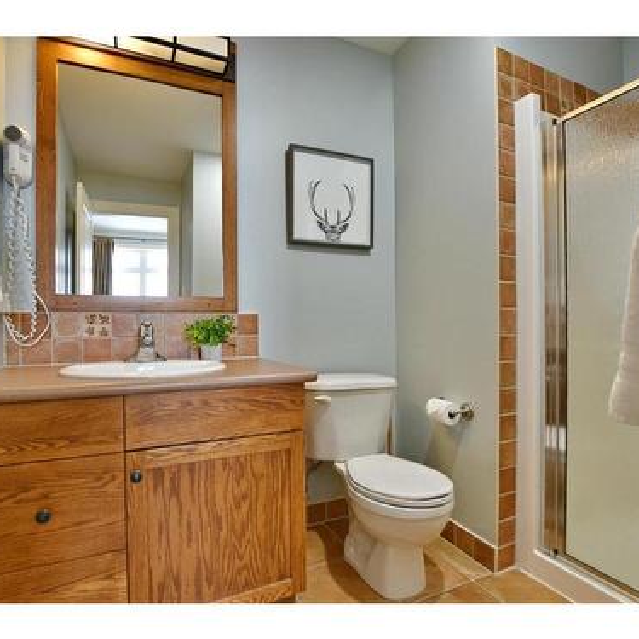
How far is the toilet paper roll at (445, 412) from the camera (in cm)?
146.4
